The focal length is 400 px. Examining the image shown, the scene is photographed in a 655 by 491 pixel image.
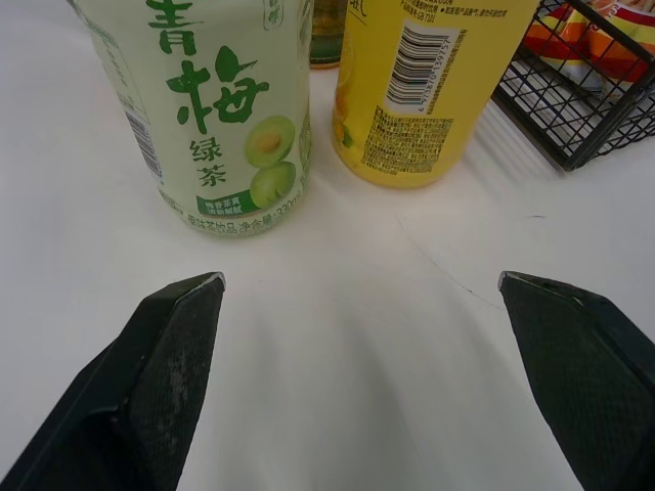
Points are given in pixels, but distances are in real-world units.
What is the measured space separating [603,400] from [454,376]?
8.3 centimetres

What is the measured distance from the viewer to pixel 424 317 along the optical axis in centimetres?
15.6

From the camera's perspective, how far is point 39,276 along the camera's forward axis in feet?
0.495

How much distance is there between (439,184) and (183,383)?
0.489 feet

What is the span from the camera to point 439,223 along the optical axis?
17.8cm

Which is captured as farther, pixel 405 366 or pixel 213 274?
pixel 405 366

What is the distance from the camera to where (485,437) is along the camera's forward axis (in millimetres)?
136

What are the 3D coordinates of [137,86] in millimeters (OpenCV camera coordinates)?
(-48, -40, 101)

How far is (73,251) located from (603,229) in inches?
9.08

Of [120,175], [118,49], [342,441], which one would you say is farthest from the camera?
[120,175]

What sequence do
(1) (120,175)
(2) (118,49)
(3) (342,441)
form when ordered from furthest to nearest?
(1) (120,175) → (3) (342,441) → (2) (118,49)

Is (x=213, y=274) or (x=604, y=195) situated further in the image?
(x=604, y=195)

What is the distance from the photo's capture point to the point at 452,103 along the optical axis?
140mm

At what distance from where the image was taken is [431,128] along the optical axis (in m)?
0.149

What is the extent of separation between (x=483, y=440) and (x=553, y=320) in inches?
2.99

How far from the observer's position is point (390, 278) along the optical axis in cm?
16.3

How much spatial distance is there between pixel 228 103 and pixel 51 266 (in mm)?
104

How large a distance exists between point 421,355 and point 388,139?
0.270 ft

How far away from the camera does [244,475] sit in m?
0.125

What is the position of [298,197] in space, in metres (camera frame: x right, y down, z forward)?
(-0.012, -0.020, 0.165)

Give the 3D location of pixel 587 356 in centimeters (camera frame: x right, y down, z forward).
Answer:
(4.5, 1.9, 6.9)

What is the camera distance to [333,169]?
7.39 inches
